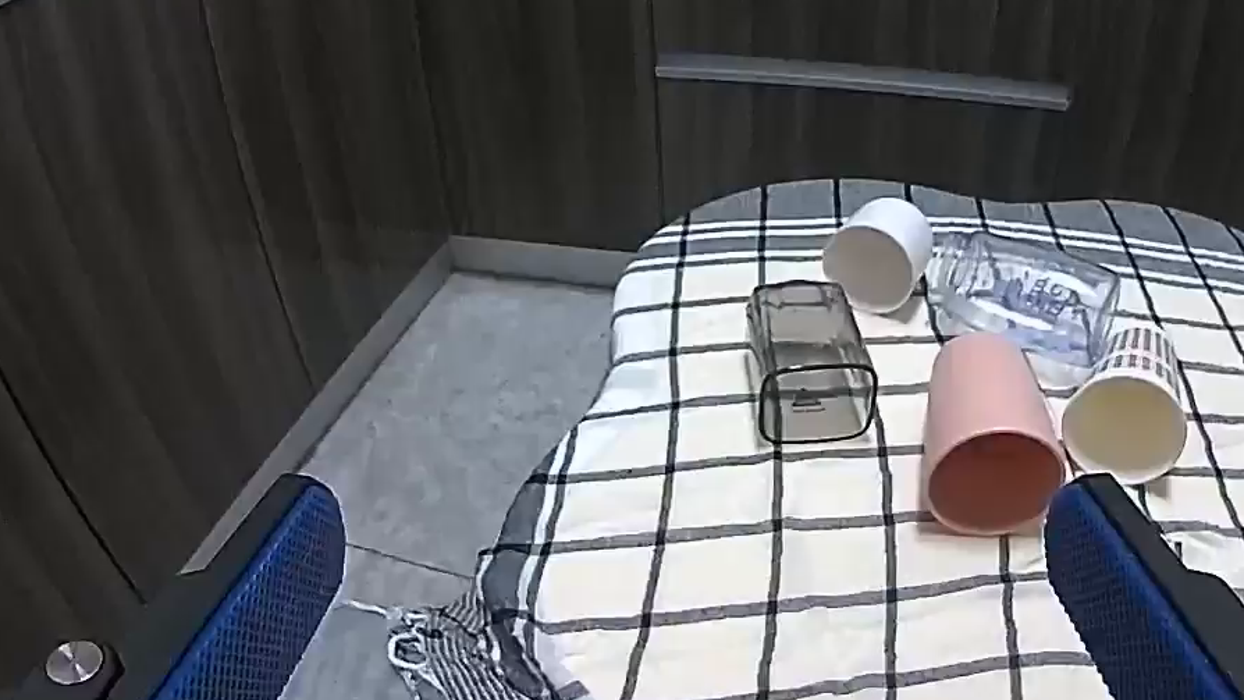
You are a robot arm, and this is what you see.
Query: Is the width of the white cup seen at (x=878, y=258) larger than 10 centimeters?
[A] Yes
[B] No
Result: B
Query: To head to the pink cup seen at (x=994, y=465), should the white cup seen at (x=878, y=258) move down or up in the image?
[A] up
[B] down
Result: B
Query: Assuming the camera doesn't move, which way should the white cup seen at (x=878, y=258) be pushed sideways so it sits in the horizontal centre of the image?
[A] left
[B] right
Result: A
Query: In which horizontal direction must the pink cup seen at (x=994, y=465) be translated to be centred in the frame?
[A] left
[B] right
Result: A
